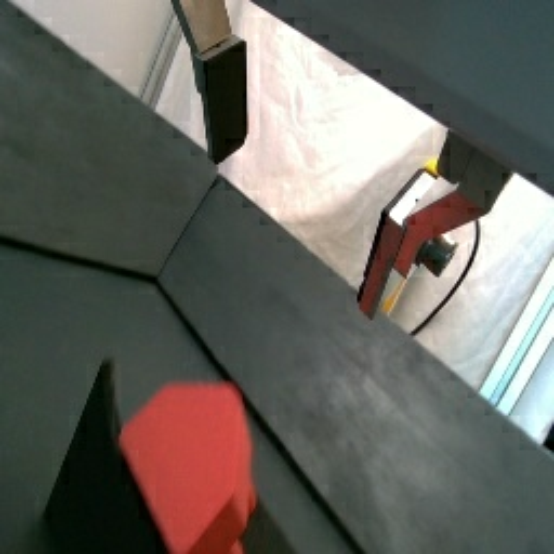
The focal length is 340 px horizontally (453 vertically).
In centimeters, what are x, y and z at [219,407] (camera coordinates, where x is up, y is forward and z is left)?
(-4.4, 15.6, 2.3)

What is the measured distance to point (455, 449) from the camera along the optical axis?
1.163 feet

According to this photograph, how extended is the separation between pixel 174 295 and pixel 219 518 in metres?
0.372

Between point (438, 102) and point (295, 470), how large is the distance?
1.096 ft

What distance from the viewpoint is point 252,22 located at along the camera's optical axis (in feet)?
2.514

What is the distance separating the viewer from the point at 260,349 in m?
0.427

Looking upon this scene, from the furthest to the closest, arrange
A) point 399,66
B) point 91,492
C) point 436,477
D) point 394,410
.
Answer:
point 394,410 → point 436,477 → point 91,492 → point 399,66

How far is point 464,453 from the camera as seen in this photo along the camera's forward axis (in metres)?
0.352

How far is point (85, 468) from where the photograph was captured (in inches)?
6.64

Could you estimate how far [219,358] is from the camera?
0.421 metres

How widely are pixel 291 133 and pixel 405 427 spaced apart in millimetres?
468

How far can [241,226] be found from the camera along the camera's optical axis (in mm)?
555

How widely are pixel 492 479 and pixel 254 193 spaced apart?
51.3 centimetres

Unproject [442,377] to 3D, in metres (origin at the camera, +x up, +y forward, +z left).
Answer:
(-0.088, 0.401, -0.205)

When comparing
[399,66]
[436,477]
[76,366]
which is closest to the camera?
[399,66]

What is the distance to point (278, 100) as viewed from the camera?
0.702 meters

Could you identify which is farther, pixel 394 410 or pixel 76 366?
pixel 394 410

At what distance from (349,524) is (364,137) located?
0.464 meters

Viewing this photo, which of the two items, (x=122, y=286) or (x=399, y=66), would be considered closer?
(x=399, y=66)

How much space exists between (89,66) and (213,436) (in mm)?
450

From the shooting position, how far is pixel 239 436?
0.493ft

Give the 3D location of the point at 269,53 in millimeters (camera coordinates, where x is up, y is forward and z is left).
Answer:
(368, 730, 2)

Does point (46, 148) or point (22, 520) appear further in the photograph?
point (46, 148)
